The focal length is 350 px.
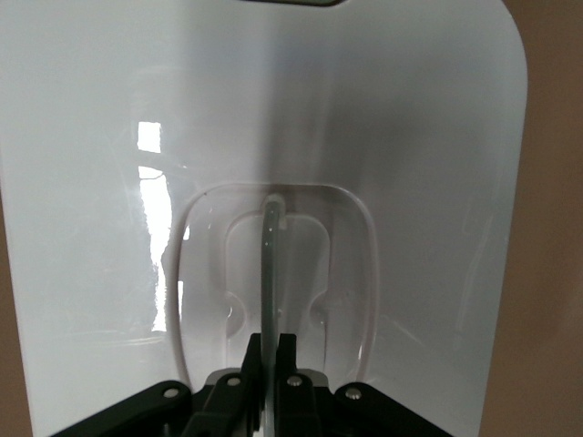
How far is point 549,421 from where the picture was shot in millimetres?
226

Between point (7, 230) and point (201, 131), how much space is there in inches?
3.93

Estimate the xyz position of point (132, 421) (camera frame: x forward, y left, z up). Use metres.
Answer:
(0.096, 0.044, -0.054)

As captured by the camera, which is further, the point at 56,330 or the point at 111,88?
the point at 56,330

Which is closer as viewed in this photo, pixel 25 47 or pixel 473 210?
pixel 25 47

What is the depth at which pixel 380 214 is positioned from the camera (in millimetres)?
178

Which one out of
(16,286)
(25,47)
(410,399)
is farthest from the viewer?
(410,399)

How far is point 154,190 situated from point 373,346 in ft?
0.462

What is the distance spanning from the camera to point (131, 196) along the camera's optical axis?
16.3 cm

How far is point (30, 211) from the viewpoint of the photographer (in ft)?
0.522

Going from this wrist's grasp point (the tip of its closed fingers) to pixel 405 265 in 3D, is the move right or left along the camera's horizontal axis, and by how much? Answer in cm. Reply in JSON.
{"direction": "right", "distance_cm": 6.9}

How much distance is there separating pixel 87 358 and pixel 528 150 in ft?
0.813

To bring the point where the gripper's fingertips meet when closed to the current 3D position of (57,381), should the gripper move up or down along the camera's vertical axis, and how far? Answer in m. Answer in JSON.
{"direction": "down", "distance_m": 0.019}

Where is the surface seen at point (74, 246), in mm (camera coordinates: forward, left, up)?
(164, 103, -11)

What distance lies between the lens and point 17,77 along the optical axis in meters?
0.147

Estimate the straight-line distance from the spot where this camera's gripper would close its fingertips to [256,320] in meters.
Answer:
0.026

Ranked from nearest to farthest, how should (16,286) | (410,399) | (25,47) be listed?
(25,47) < (16,286) < (410,399)

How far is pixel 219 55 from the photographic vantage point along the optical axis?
0.503 feet

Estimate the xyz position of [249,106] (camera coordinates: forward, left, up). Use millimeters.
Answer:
(159, 20, 53)

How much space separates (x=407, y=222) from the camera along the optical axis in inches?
7.09

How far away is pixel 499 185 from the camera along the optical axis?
0.181 metres

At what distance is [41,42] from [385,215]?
17.0cm

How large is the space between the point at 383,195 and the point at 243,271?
0.080 m

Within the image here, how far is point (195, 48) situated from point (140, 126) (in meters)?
0.041

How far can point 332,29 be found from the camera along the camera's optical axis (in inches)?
6.14

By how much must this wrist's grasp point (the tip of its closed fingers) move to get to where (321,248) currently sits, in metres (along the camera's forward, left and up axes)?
(0.016, -0.024, 0.049)
